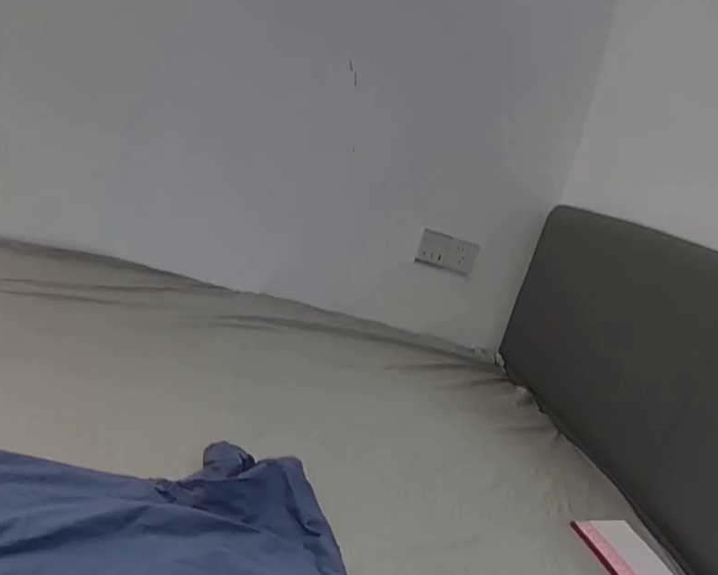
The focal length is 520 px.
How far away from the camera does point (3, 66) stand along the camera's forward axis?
112.6 cm

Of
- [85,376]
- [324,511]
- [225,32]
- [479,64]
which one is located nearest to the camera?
[324,511]

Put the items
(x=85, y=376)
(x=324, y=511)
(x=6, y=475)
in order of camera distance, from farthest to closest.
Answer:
(x=85, y=376) → (x=324, y=511) → (x=6, y=475)

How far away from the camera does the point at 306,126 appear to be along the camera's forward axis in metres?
1.337

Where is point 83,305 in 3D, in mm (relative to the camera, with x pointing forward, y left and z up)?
(978, 564, -17)

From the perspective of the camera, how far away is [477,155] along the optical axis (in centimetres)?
143.7

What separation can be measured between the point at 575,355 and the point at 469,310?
0.419 m

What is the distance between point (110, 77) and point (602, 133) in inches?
52.03

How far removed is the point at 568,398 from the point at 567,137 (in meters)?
0.780

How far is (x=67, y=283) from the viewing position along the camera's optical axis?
106.2 centimetres

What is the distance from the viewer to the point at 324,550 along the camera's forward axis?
1.621ft

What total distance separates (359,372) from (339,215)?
50.2cm

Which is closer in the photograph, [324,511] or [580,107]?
[324,511]

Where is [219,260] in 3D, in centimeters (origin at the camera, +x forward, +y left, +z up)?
(137.5, 37.1, 7.9)

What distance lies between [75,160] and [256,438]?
98.4 centimetres

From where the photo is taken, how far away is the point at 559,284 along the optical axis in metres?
1.323

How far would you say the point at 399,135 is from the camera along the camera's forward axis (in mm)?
1387

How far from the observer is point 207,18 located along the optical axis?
4.000 ft

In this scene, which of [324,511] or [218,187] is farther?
[218,187]

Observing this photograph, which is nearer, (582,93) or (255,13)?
(255,13)

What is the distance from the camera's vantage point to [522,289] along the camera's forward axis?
4.906 feet

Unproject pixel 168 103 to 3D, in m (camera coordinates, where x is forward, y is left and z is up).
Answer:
(1.251, 0.467, 0.496)

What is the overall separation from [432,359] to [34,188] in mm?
1156
